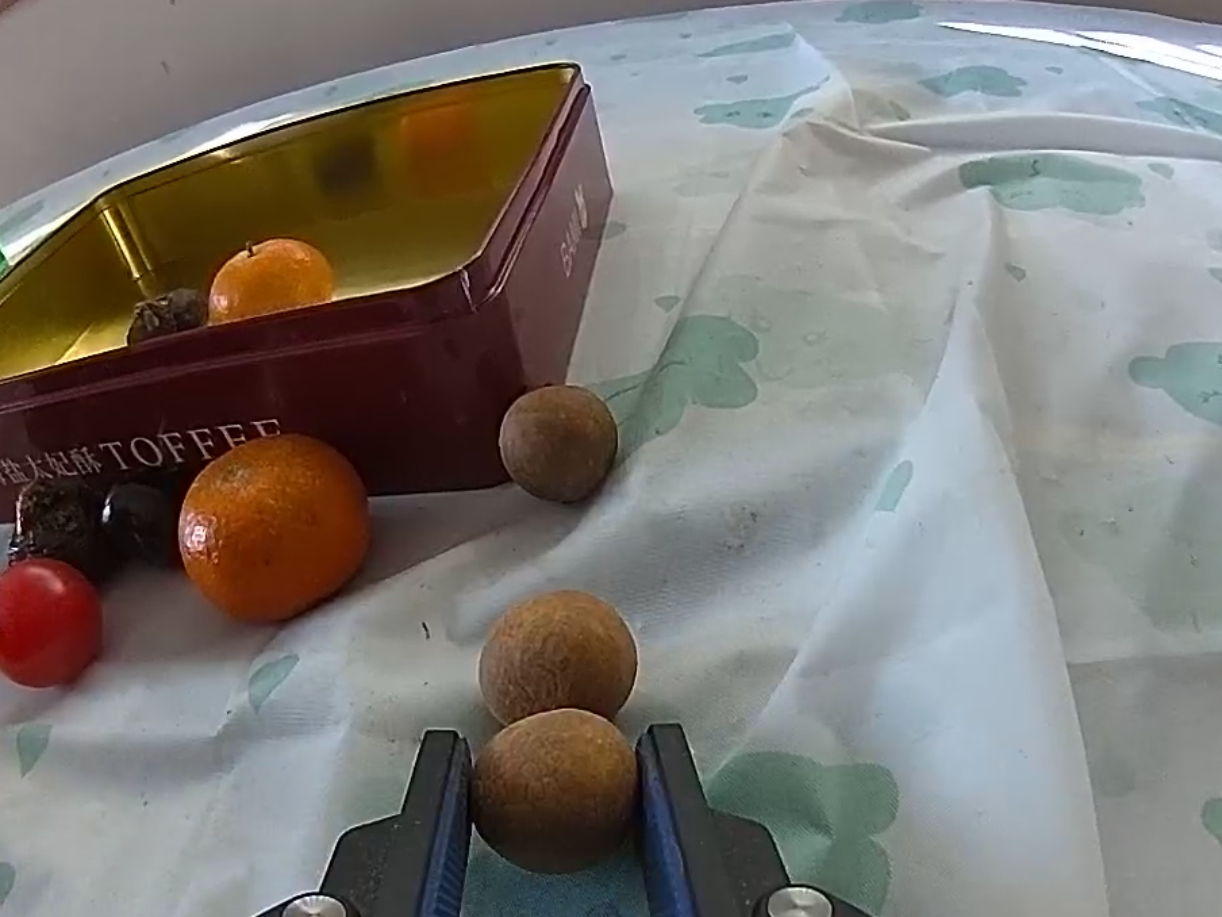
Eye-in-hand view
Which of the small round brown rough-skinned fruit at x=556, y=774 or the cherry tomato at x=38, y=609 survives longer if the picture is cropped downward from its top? the small round brown rough-skinned fruit
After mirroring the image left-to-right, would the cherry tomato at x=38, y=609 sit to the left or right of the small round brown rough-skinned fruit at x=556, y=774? right
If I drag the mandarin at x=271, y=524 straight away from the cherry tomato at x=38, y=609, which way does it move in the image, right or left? right
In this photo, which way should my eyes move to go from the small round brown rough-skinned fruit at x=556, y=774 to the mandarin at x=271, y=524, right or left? left
